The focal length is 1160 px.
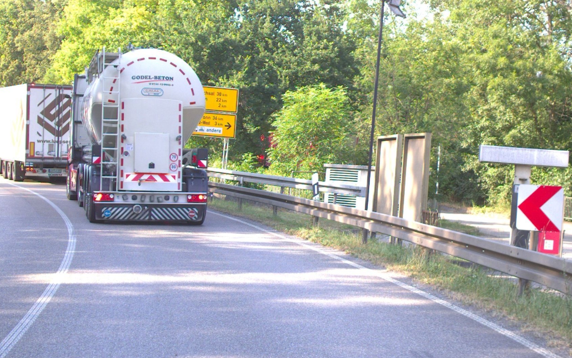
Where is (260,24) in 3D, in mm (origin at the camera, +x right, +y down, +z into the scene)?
(-1227, -7295, 55530)

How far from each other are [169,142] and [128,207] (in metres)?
1.59

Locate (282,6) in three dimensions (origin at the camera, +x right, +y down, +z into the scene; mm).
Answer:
(-189, -8295, 56298)

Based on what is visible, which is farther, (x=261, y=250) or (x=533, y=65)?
(x=533, y=65)

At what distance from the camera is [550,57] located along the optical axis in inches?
1902

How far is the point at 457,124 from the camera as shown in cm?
3752

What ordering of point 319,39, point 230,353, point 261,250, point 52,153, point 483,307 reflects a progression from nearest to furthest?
point 230,353 → point 483,307 → point 261,250 → point 52,153 → point 319,39

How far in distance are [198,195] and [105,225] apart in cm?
216

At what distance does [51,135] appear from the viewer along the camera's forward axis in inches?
1821

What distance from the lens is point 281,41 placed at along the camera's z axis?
181ft

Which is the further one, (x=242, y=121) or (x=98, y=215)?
(x=242, y=121)

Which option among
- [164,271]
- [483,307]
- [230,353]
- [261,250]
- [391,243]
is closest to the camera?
[230,353]

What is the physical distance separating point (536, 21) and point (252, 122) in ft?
47.9

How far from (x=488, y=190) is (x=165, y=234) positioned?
36.5 m

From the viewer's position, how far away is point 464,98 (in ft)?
128

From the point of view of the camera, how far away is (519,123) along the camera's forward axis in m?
55.4

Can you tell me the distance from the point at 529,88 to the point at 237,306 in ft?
122

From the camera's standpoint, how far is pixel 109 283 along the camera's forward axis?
534 inches

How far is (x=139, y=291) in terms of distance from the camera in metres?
12.8

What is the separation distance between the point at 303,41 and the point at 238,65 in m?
4.29

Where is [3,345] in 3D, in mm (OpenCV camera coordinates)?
(-2204, 1290, 9061)

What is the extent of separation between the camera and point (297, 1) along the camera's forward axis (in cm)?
5751

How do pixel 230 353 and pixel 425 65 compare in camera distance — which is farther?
pixel 425 65
